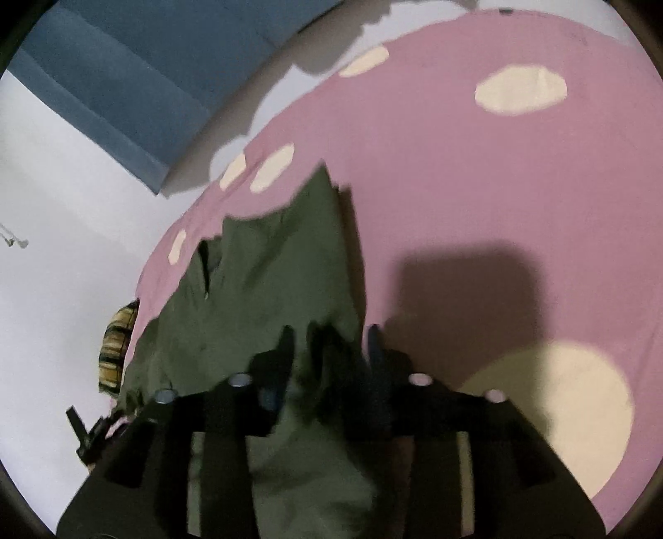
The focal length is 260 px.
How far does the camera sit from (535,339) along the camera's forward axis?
92mm

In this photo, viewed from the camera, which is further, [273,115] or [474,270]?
[273,115]

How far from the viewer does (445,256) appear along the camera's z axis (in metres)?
0.150

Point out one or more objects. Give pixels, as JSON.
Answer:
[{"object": "trousers", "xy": [269, 282]}]

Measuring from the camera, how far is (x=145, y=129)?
55.0cm

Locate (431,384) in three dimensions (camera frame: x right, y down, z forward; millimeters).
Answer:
(35, 40, 76)

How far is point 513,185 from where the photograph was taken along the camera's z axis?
135 millimetres

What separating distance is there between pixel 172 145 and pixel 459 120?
2.598ft

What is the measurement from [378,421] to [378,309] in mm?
102

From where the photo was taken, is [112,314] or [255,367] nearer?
[255,367]

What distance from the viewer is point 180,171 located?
0.806 m

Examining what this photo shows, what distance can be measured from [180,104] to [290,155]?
0.465 metres

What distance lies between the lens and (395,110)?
0.270 meters

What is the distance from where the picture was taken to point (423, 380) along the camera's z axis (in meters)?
0.078

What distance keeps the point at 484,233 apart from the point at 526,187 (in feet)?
0.161

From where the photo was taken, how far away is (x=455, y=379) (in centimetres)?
11.1

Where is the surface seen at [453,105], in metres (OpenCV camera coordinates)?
(0.132, -0.173, 0.208)

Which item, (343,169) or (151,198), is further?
(151,198)
